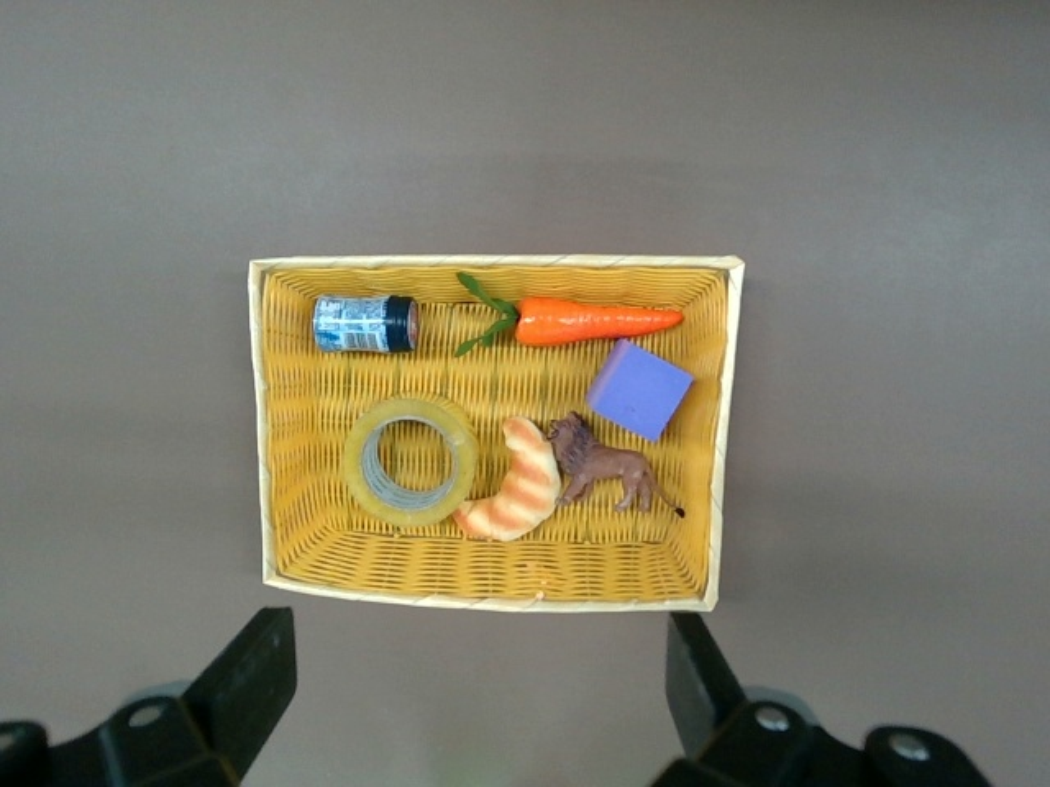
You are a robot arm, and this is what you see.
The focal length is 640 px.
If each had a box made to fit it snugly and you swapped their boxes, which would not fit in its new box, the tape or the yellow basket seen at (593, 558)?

The yellow basket.

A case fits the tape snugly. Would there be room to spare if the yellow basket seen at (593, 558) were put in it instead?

No.

